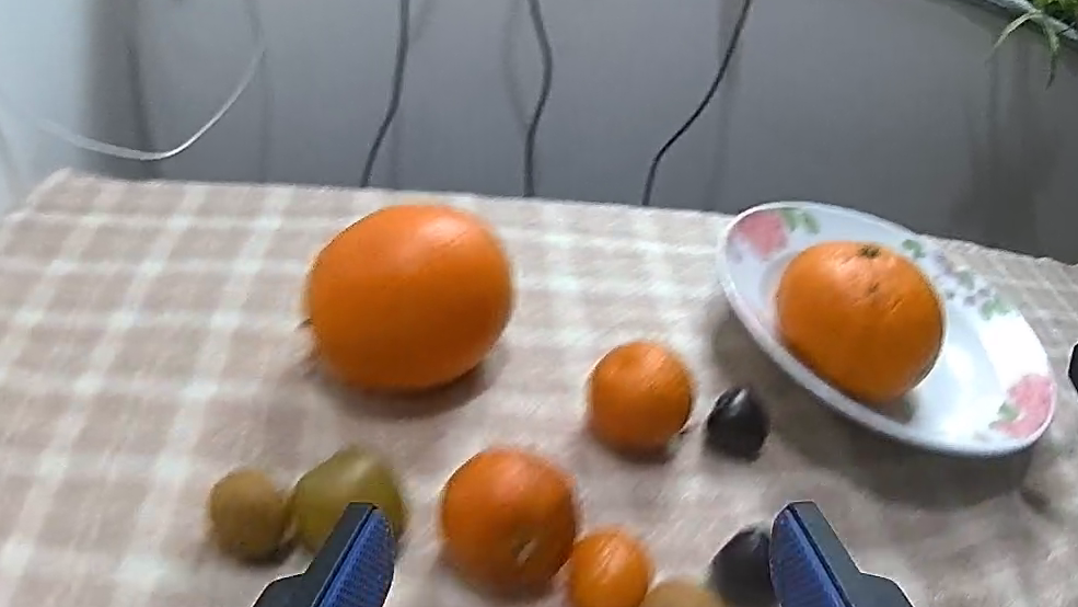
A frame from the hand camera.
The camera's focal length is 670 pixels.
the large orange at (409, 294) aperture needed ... 72 millimeters
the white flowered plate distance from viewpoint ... 276 millimeters
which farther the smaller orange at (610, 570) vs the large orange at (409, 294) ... The large orange
